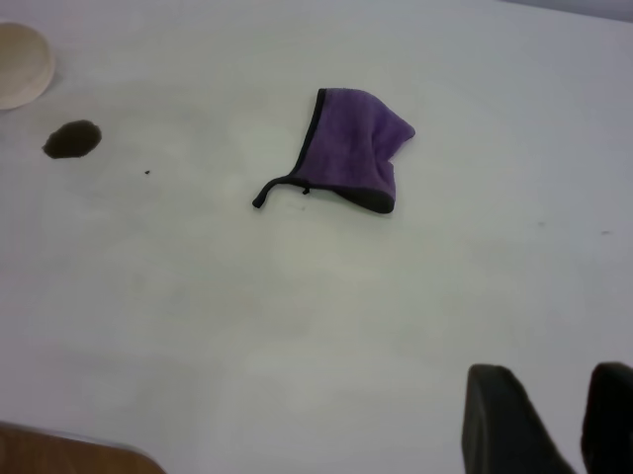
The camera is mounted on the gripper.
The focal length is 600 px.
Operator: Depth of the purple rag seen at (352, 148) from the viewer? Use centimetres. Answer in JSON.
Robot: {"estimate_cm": 57}
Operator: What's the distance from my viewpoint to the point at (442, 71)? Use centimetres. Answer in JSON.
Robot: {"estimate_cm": 65}
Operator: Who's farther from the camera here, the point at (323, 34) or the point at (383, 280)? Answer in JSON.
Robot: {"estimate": "point at (323, 34)"}
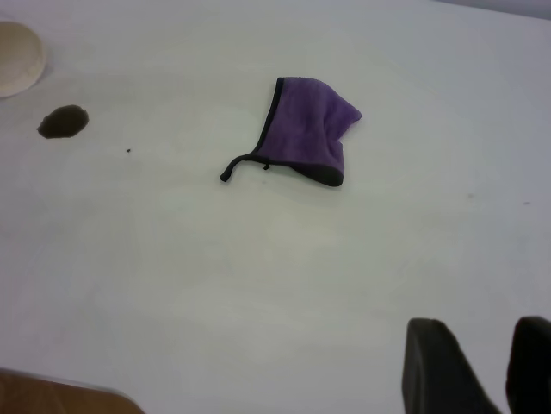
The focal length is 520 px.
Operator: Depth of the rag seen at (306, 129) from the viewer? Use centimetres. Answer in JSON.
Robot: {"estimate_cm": 57}
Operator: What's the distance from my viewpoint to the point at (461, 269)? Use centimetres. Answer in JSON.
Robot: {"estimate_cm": 52}
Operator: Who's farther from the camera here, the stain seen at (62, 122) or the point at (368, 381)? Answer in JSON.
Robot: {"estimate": "stain seen at (62, 122)"}
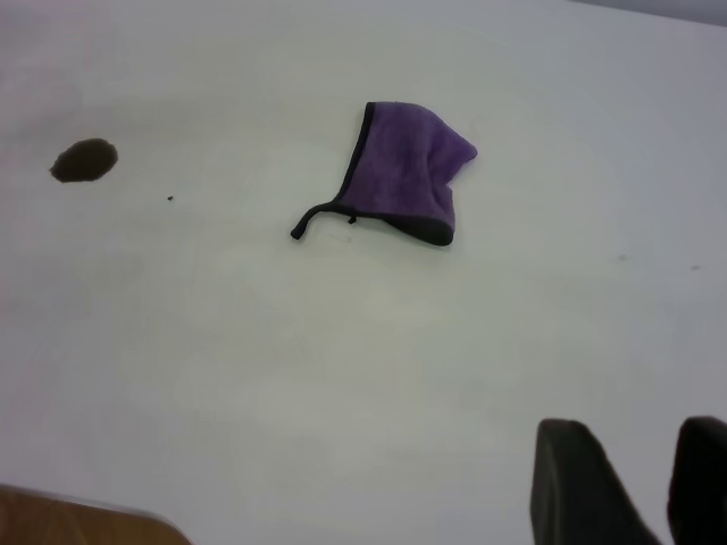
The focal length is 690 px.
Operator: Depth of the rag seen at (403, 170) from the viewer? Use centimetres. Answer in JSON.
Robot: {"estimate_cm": 57}
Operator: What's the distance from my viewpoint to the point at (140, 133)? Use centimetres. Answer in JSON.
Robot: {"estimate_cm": 60}
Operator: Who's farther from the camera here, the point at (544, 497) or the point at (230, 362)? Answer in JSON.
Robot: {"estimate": "point at (230, 362)"}
